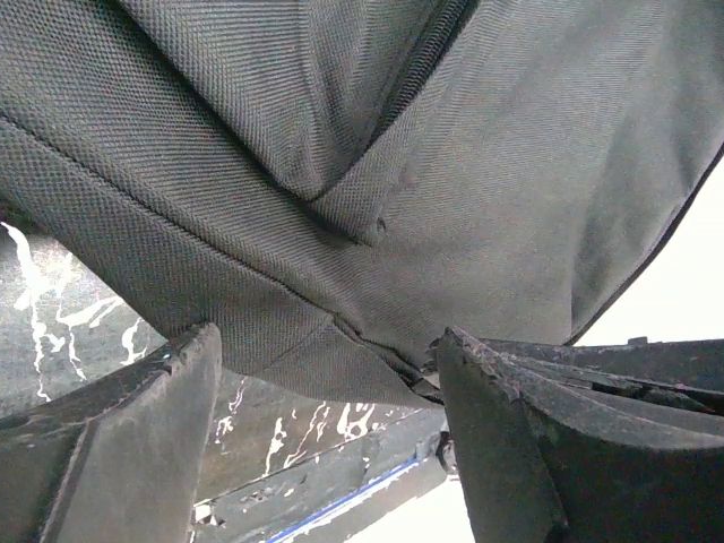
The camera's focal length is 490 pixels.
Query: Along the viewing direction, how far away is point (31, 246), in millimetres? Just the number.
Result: 159
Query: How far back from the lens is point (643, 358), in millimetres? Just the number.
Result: 139
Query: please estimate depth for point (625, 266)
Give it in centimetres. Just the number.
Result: 28.4
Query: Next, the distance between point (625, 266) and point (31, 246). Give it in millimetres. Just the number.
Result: 290
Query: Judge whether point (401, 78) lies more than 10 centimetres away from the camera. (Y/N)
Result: Y
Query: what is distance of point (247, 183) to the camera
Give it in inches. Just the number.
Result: 5.0
